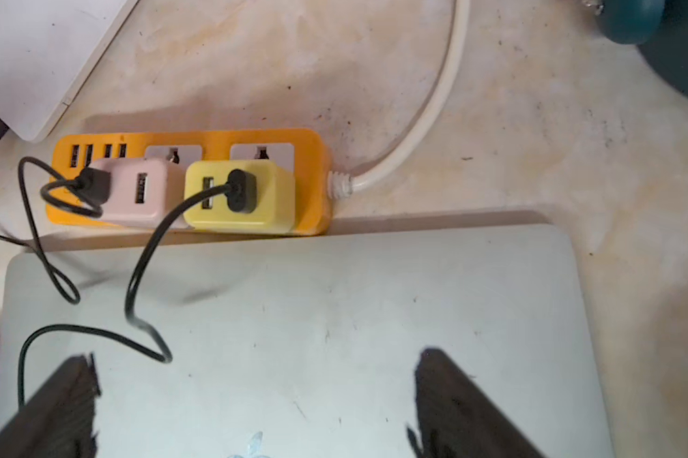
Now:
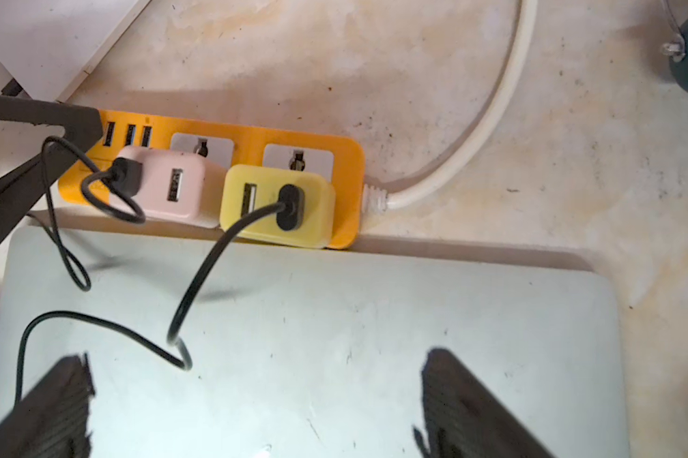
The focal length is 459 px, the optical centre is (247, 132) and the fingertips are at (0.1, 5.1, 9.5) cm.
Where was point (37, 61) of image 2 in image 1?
[20, 100]
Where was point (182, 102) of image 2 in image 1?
[155, 120]
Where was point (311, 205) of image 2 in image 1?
[262, 187]
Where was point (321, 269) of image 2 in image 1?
[293, 255]
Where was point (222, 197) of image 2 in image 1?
[184, 193]
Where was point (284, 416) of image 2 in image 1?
[272, 401]
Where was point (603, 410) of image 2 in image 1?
[573, 357]
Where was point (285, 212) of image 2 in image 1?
[232, 193]
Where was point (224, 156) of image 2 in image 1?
[192, 161]
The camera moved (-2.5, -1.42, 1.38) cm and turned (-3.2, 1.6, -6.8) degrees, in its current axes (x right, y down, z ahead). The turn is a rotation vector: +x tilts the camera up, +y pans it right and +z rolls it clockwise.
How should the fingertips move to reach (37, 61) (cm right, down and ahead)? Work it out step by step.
Match in image 1: (20, 100)
Lens distortion: small
With the camera's turn undone = (20, 100) rotated by (3.2, -1.6, 6.8) degrees = (9, 45)
Parallax in x = 9 - 37 = -28 px
Pixels from centre = 9 - 247 = -238 px
Depth = (focal length * move right - pixels from centre * move ahead) / parallax = (459 * (-2.5) - (-238) * 1.38) / (-28) = (-1147.5 - (-328.44)) / (-28) = -819.06 / (-28) = 29.3 cm
Right of the camera ≈ -13.5 cm
Down from the camera ≈ -4.3 cm
From the fingertips = (right, down, depth) - fingertips = (-13.5, -4.3, 29.3) - (0.1, 5.1, 9.5) = (-13.6, -9.4, 19.8) cm
Between the fingers? no
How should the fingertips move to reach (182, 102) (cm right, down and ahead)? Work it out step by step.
Match in image 1: (155, 120)
Lens distortion: small
With the camera's turn undone = (155, 120) rotated by (3.2, -1.6, 6.8) degrees = (145, 82)
Parallax in x = 145 - 182 = -37 px
Pixels from centre = 145 - 247 = -102 px
Depth = (focal length * move right - pixels from centre * move ahead) / parallax = (459 * (-2.5) - (-102) * 1.38) / (-37) = (-1147.5 - (-140.76)) / (-37) = -1006.74 / (-37) = 27.2 cm
Right of the camera = (x - centre x) * depth / focal length = (182 - 247) * 27.2 / 459 = -3.9 cm
Down from the camera = (y - centre y) * depth / focal length = (102 - 132) * 27.2 / 459 = -1.8 cm
From the fingertips = (right, down, depth) - fingertips = (-3.9, -1.8, 27.2) - (0.1, 5.1, 9.5) = (-4.0, -6.9, 17.7) cm
Between the fingers? no
